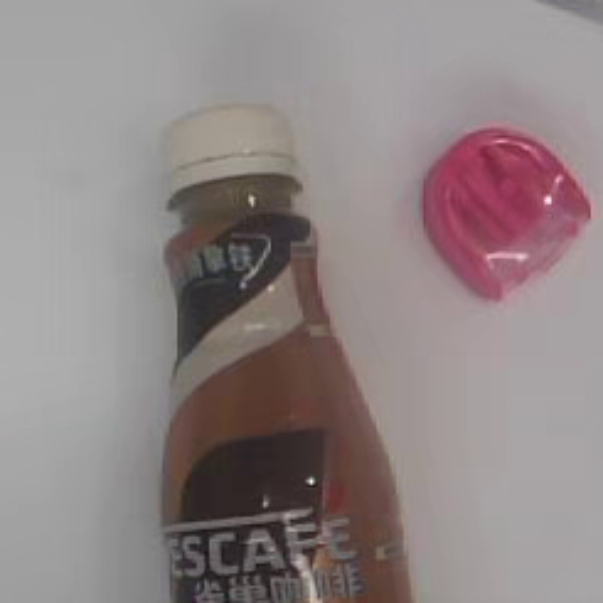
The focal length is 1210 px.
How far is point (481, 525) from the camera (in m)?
0.33
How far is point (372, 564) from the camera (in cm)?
27.2
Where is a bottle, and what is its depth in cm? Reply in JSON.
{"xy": [279, 493], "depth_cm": 26.7}
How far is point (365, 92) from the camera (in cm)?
32.7
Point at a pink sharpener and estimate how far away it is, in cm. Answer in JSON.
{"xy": [508, 210], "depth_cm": 31.6}
